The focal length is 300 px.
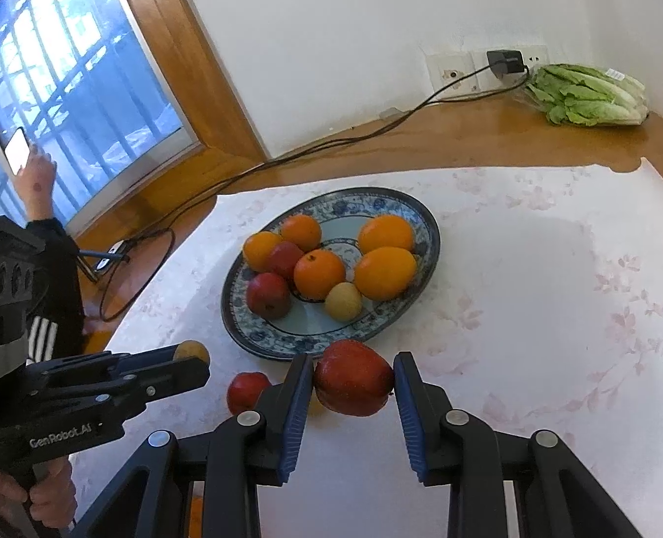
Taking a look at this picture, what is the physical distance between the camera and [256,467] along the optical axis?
6.4 cm

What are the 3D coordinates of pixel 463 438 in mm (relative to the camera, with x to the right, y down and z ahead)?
(34, 44, 64)

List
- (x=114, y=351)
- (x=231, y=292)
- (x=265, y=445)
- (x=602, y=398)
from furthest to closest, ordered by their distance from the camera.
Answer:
(x=114, y=351) → (x=231, y=292) → (x=602, y=398) → (x=265, y=445)

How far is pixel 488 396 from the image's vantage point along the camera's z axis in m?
0.130

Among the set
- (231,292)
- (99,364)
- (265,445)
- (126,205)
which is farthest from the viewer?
(126,205)

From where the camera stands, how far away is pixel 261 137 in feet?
1.690

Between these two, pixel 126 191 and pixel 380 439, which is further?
pixel 126 191

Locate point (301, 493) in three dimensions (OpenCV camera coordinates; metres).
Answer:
(-0.018, 0.119, 0.129)

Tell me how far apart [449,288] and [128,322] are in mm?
365

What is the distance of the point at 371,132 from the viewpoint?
0.468m

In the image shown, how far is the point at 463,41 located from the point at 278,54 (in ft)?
1.075

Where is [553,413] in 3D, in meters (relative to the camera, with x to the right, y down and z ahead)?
(0.108, 0.070, 0.107)

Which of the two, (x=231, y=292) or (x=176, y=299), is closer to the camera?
(x=231, y=292)

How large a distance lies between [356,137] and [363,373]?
17.28 inches

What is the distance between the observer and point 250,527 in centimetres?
4.2

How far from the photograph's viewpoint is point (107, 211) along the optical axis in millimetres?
572

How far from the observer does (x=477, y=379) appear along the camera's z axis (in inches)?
5.46

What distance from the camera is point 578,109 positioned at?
10.78 inches

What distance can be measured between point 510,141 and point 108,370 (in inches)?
17.83

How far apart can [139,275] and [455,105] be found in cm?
60.2

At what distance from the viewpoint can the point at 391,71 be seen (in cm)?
44.5

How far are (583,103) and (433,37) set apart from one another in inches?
10.98
